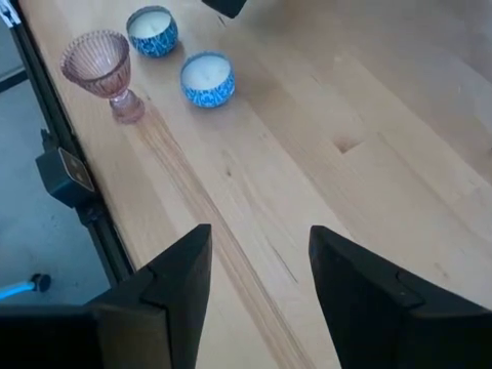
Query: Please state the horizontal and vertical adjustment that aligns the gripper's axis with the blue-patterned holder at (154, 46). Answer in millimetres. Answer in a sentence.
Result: It's 109 mm left and 70 mm up in the gripper's frame.
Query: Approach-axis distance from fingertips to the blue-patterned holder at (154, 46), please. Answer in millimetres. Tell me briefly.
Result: Close to 346 mm.
